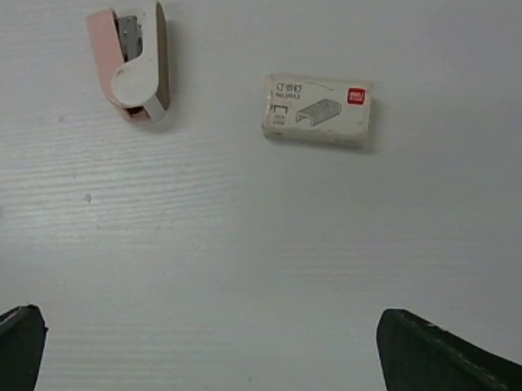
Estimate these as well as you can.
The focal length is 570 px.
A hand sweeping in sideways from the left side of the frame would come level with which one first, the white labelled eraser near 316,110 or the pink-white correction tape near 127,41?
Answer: The pink-white correction tape.
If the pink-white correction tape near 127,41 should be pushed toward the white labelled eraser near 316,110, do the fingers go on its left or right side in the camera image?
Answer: Left.
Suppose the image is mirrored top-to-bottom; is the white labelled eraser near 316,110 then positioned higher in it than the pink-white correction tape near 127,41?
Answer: Yes.
